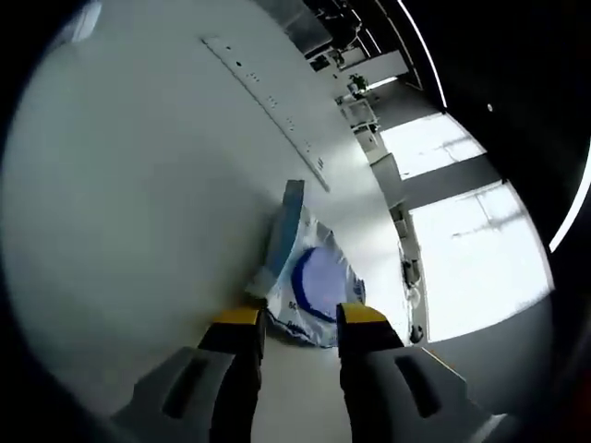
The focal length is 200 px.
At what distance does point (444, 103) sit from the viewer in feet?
9.424

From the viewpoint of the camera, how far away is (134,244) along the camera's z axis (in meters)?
0.070

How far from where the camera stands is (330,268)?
0.665 ft

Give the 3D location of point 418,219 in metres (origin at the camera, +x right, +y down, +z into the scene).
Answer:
(1.603, 0.004, 2.318)

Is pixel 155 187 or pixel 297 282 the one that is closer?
pixel 155 187

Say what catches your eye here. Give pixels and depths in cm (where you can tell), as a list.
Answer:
- pouch [307,281]: 16.2 cm
- white table [130,185]

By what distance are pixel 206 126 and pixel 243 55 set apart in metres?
0.177

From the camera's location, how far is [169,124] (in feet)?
0.326

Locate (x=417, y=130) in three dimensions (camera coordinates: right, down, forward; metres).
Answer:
(2.462, -1.864, 3.275)

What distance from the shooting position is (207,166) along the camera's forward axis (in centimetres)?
12.4

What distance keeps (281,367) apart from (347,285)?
14.4cm

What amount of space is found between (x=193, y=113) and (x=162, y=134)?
0.121 feet

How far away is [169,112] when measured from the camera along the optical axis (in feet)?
0.327

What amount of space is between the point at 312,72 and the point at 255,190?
0.642 m

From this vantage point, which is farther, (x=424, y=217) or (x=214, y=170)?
(x=424, y=217)

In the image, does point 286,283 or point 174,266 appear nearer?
point 174,266

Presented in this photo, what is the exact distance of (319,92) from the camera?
0.500 metres

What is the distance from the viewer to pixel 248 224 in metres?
0.146
